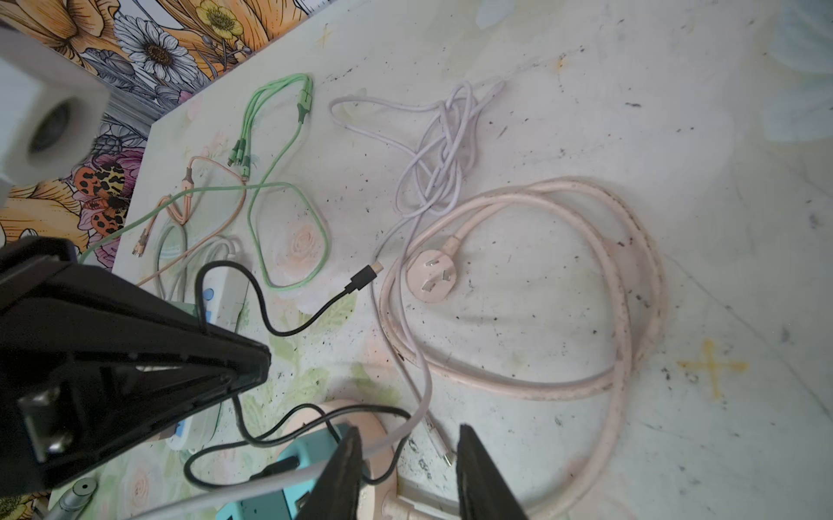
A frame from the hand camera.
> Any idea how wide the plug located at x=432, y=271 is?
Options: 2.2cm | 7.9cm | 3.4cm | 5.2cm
3.4cm
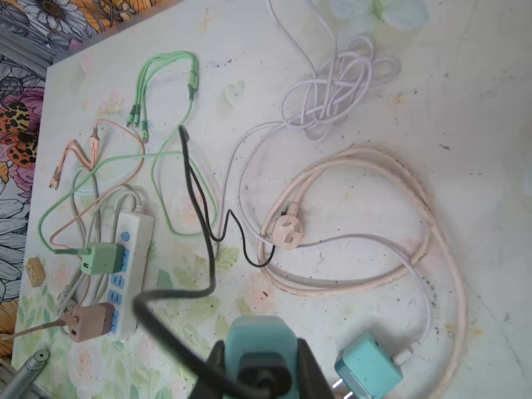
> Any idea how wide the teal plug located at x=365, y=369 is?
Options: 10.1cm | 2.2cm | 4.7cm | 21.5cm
4.7cm
